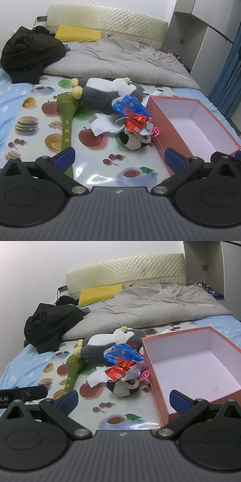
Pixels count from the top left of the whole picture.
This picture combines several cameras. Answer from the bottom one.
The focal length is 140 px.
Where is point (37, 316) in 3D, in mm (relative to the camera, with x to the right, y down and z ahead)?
(-608, -320, 873)

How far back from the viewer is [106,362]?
615mm

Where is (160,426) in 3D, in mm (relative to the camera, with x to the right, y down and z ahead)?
(108, 178, 353)

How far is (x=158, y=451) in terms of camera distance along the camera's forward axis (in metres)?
0.045

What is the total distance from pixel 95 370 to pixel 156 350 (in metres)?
0.275

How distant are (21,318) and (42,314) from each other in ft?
3.366

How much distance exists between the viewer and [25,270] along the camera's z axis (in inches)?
57.74

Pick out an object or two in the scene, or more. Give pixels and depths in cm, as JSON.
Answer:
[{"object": "pink box", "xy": [204, 373], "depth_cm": 45.9}]

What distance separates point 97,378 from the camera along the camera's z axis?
53.7 centimetres

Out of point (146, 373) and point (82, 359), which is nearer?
point (146, 373)

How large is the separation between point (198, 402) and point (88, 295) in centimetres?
204.5

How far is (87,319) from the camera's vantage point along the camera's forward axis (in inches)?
40.95

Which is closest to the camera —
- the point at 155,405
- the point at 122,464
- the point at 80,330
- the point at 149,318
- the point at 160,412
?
the point at 122,464

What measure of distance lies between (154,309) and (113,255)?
1.552 m

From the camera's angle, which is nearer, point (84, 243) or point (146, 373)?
point (146, 373)

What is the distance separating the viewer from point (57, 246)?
157.5cm

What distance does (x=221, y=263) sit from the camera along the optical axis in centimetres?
120.4

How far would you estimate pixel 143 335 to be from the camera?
2.040 feet
